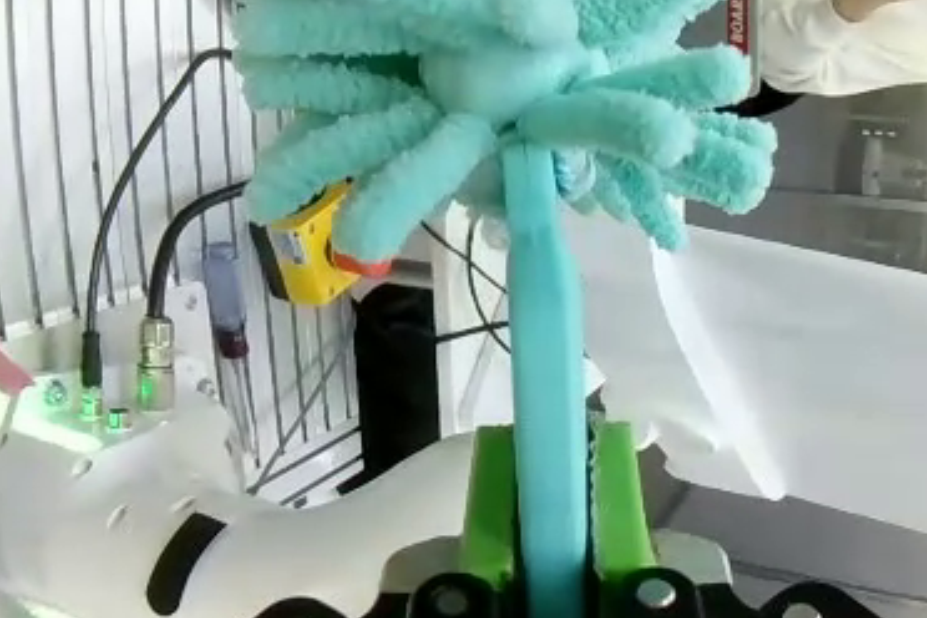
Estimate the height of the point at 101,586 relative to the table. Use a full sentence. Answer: The point at 101,586 is 13.9 centimetres above the table.
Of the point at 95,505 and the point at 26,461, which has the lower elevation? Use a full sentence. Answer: The one that's lower is the point at 26,461.
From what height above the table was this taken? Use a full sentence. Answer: The camera is 52.8 centimetres above the table.
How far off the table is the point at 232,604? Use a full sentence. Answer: Relative to the table, the height of the point at 232,604 is 23.8 centimetres.
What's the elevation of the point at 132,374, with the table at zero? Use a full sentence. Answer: Measured up from the table, the point at 132,374 is at 3.8 centimetres.
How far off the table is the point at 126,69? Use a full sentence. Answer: Relative to the table, the height of the point at 126,69 is 0.0 centimetres.
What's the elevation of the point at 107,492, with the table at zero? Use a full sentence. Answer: Relative to the table, the height of the point at 107,492 is 12.0 centimetres.
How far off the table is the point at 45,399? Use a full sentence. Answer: Relative to the table, the height of the point at 45,399 is 3.1 centimetres.
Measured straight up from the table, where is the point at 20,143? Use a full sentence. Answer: Measured up from the table, the point at 20,143 is at 0.0 centimetres.
